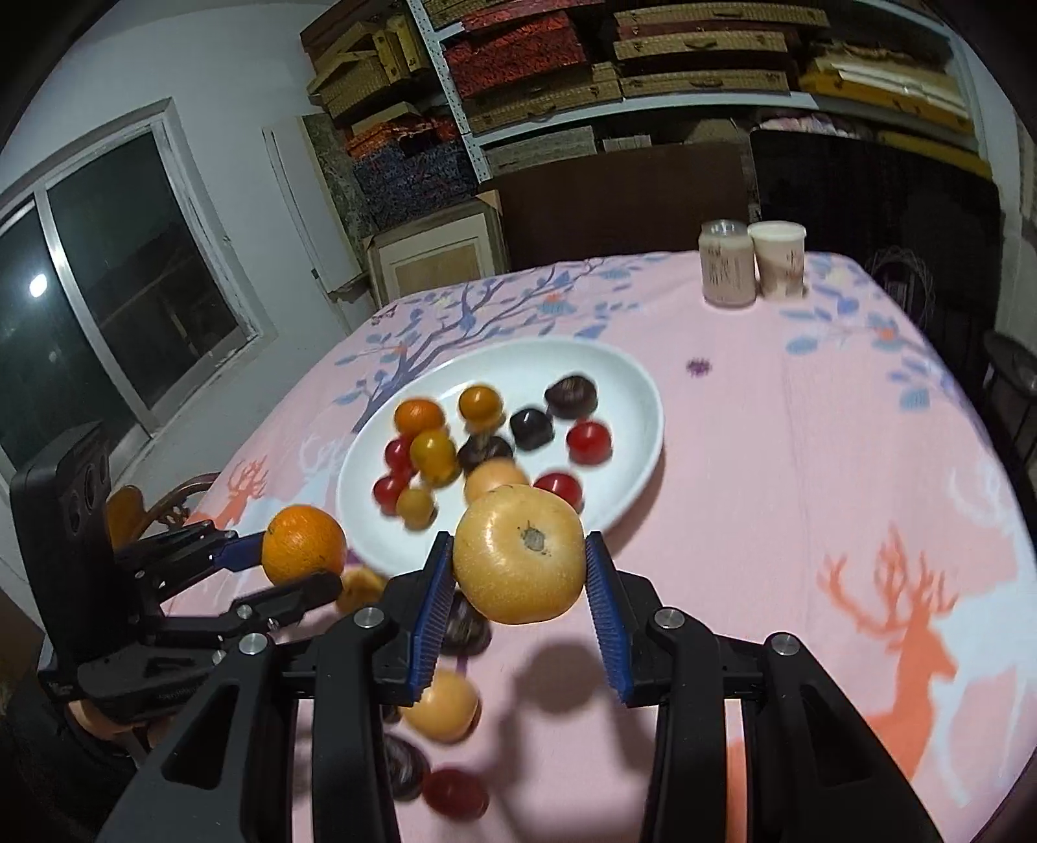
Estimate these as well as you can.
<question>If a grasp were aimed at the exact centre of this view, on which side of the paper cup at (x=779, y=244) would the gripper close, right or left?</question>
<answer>left</answer>
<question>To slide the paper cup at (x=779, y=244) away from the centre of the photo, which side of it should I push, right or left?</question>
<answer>left</answer>
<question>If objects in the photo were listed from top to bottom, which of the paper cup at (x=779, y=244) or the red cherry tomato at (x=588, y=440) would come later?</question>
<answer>the red cherry tomato</answer>
